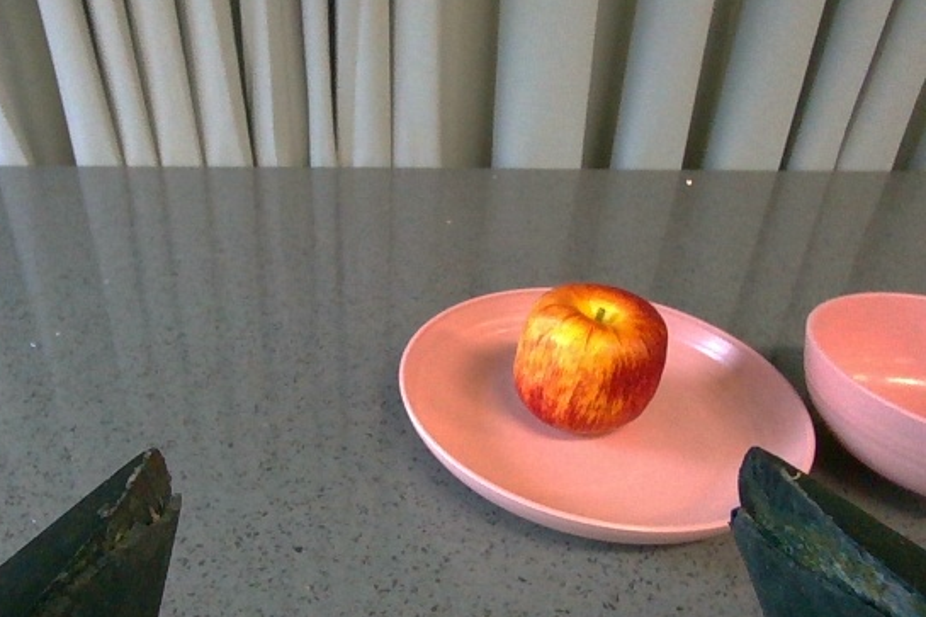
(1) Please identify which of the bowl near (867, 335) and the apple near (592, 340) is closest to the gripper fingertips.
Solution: apple
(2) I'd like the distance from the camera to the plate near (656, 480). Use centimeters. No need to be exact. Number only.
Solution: 31
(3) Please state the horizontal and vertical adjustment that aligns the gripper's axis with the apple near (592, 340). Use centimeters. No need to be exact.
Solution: 8 right and 9 down
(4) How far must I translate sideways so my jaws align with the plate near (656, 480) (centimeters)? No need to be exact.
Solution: 12 right
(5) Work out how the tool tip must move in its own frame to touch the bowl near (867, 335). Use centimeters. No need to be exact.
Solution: 25 right, 12 down and 23 forward
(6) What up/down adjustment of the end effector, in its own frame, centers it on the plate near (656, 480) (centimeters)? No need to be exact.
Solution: 15 down
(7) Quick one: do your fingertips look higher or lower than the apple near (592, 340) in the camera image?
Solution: lower
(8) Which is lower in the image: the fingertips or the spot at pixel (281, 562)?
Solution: the spot at pixel (281, 562)
